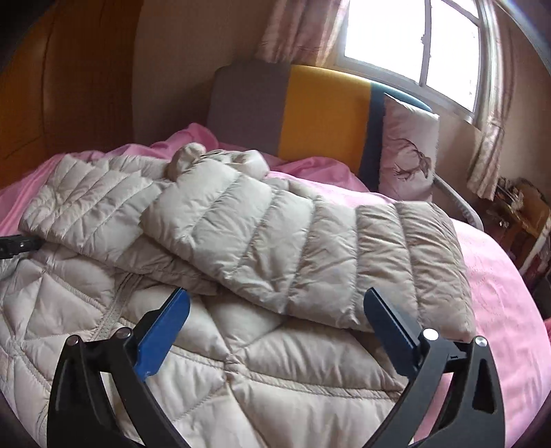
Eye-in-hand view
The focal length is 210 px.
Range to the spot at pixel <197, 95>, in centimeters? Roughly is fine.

105 centimeters

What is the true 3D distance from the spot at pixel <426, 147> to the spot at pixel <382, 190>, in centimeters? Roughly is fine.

29 centimeters

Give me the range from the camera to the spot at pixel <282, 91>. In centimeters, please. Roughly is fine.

80 centimeters

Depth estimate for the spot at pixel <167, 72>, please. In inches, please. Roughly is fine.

38 inches

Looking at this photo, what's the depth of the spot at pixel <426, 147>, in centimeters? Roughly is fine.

69 centimeters

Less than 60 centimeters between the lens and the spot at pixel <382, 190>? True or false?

false

